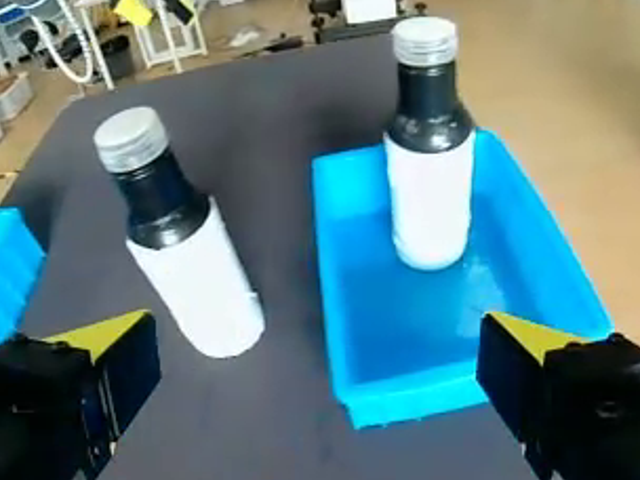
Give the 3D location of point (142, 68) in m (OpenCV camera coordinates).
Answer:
(-1.292, -1.183, 2.838)

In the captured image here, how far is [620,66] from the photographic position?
6.469ft

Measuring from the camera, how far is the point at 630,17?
2373mm

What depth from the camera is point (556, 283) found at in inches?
11.15

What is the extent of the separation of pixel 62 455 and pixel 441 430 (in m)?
0.26

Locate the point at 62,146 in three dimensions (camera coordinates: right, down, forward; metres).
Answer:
(-0.426, -0.137, 0.634)

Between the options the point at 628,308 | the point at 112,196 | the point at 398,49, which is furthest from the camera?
the point at 628,308

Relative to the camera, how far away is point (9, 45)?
11.891ft

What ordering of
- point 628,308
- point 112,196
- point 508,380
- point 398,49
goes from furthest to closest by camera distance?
point 628,308 > point 112,196 > point 398,49 > point 508,380

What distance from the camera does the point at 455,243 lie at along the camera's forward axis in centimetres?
35.2

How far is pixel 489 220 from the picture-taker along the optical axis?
0.39m

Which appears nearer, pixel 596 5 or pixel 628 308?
pixel 628 308

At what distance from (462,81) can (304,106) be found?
1.80 meters

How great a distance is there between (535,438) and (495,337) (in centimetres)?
2.9

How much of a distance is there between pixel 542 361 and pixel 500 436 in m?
0.23

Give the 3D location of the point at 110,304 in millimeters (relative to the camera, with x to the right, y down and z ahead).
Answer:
(-202, 69, 398)

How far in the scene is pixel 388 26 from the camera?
91.17 inches

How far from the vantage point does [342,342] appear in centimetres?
26.2

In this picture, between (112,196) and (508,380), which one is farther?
(112,196)

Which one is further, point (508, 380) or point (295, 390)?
point (295, 390)

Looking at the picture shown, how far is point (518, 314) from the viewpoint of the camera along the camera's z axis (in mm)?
321

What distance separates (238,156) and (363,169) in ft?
0.66

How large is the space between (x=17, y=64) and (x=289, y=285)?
199.42 inches
